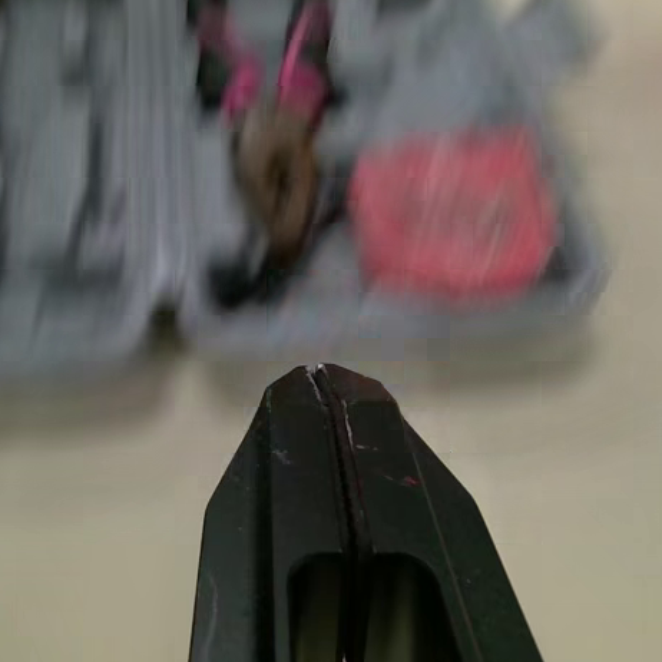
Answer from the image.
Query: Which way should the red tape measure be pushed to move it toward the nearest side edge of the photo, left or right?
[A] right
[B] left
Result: A
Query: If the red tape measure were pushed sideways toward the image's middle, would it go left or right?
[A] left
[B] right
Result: A
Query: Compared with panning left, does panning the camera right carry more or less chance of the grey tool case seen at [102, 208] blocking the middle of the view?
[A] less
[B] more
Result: A
